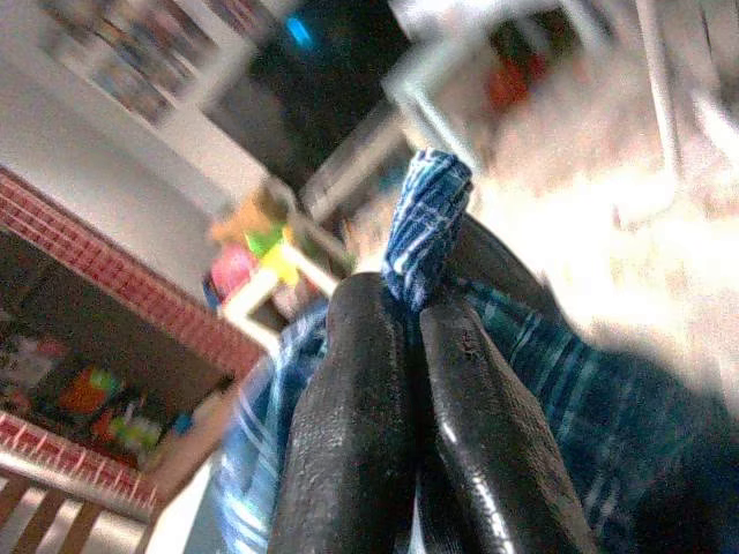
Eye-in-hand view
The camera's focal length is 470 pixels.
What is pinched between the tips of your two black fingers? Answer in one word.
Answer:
Cloth
Along the viewing direction, how far away is the plaid shirt @ [428, 218]? Tell me briefly.
Answer:
The plaid shirt @ [428, 218] sits 8.7 centimetres from the camera.
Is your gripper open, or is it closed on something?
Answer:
Closed on something
Depth of the surface at [702, 165] minus depth of the surface at [390, 247]? Answer in a sentence.
Answer:
How much farther the surface at [702, 165] is than the surface at [390, 247] from the camera: 95.6 centimetres.
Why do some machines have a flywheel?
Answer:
A flywheel stores rotational energy and helps keep the machine's speed steady.
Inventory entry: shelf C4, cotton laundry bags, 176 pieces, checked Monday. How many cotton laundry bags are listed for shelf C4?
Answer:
176 pieces
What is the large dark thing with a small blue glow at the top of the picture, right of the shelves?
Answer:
A dark screen, probably a TV
